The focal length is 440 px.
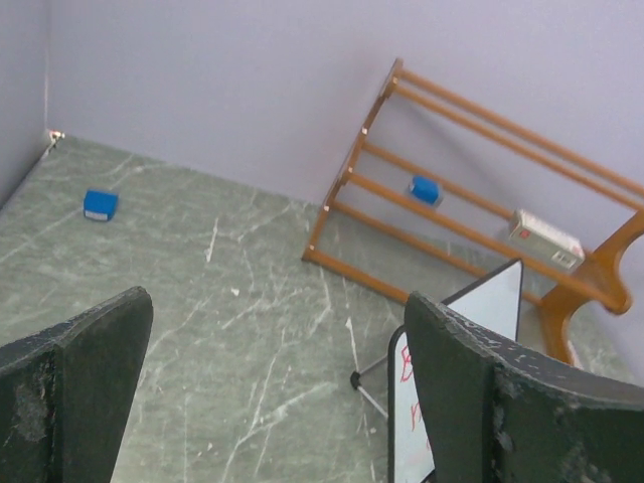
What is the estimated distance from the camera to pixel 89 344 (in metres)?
0.099

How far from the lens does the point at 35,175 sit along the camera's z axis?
62.0 centimetres

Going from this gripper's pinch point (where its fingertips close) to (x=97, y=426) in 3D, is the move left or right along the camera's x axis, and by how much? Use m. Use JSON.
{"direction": "left", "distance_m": 0.040}

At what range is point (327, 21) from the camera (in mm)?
650

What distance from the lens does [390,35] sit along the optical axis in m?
0.671

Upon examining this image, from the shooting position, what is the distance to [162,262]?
0.600m

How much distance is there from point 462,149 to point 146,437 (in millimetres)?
681

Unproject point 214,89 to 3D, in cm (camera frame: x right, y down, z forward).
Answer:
(-17.6, -25.0, 70.4)

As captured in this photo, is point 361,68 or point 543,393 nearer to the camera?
point 543,393

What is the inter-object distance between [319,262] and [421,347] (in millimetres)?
591

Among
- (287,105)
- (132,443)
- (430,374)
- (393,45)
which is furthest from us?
(287,105)

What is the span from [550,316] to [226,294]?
618mm

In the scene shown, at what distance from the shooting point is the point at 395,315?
0.713 metres

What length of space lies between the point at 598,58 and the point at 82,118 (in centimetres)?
85.1

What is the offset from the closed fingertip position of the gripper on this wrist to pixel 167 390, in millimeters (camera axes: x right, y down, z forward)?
(-157, 148, 322)

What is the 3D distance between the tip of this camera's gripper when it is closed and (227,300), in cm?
46.9

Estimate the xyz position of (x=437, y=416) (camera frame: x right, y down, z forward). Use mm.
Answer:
(30, 46, 116)

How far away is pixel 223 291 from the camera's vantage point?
23.90 inches

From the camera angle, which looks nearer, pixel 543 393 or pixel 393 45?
pixel 543 393

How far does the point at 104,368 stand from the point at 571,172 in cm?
68.5

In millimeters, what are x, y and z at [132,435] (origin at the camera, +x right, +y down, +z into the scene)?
(-191, 196, 424)

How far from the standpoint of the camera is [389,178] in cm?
75.5

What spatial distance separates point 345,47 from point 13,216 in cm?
53.7

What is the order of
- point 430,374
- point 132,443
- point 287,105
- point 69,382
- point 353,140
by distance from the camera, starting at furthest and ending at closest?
point 353,140, point 287,105, point 132,443, point 430,374, point 69,382

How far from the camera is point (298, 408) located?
522 millimetres

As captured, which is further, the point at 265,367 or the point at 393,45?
the point at 393,45

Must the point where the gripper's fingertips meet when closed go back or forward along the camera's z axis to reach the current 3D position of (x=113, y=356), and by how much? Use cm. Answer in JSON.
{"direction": "back", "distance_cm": 3.6}
